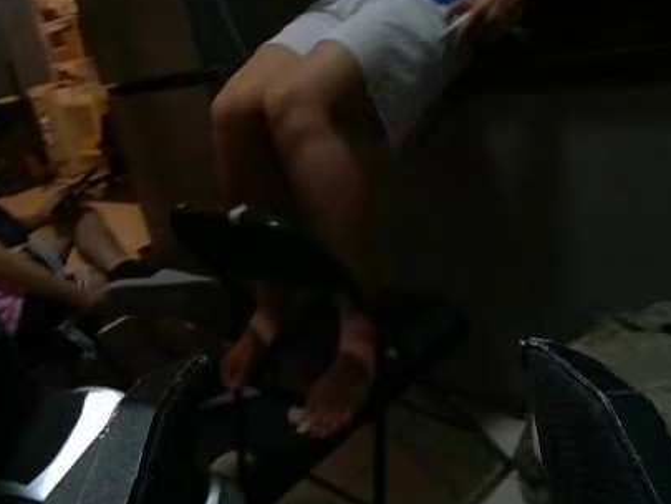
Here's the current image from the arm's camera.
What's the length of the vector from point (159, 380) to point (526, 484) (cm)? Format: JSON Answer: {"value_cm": 106.6}
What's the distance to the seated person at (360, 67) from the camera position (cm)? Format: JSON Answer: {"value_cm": 98.8}
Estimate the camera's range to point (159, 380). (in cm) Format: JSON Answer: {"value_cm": 9.5}
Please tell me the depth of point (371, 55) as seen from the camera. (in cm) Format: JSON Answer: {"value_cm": 99.5}
